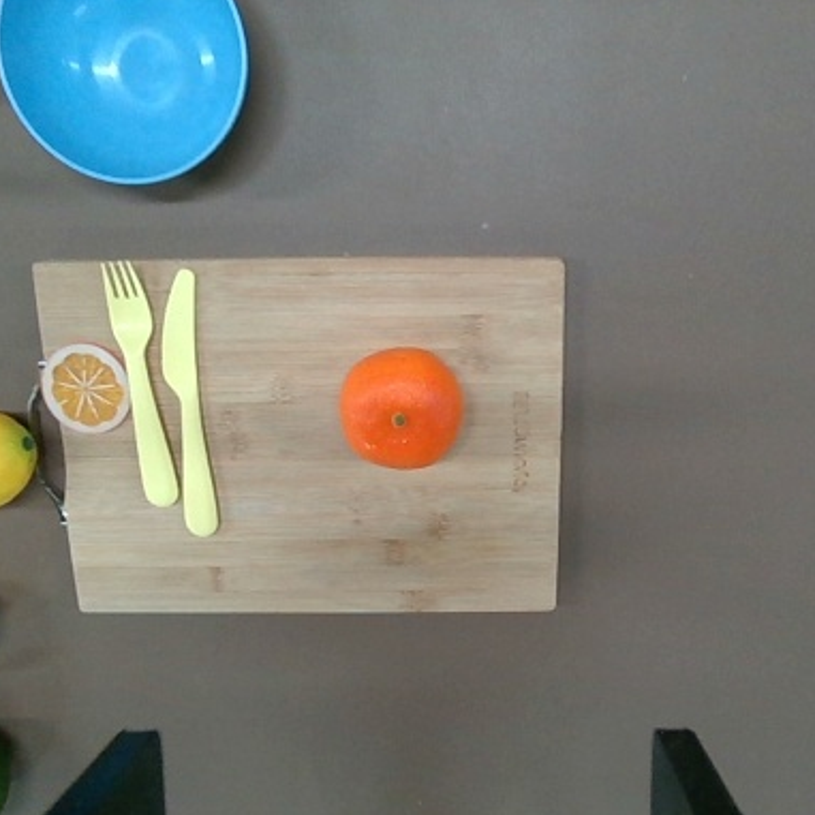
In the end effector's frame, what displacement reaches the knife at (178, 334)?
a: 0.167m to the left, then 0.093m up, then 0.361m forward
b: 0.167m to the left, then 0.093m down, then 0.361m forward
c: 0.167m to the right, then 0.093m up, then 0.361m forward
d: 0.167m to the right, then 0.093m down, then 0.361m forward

a

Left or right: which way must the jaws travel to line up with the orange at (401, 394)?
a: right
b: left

b

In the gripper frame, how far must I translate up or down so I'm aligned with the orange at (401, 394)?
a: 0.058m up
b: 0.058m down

a

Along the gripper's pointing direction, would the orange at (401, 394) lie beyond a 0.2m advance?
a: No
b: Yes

b

